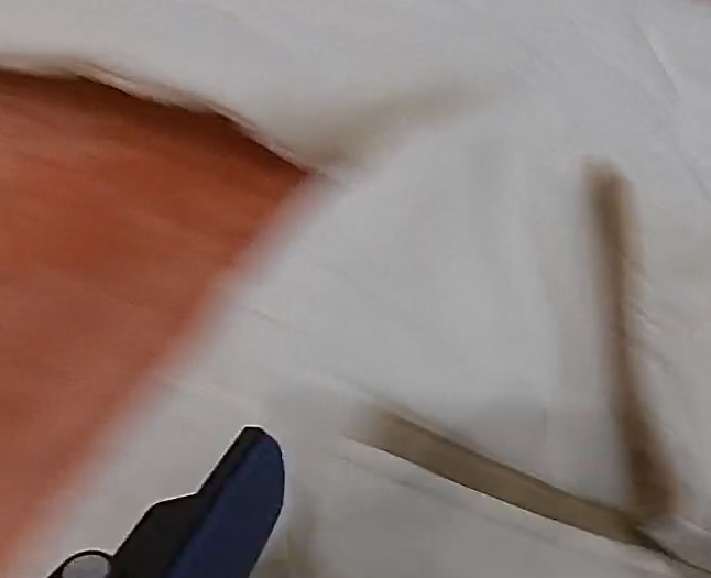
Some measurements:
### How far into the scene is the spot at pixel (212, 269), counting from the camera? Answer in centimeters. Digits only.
18.8

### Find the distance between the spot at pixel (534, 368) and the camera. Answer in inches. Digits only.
6.7

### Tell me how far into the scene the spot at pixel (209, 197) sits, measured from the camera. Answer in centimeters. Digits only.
20.1

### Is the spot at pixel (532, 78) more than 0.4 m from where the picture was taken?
Nope

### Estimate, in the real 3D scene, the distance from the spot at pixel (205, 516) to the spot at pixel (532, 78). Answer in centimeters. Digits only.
19.4

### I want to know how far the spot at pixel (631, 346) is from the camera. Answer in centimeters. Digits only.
17.8

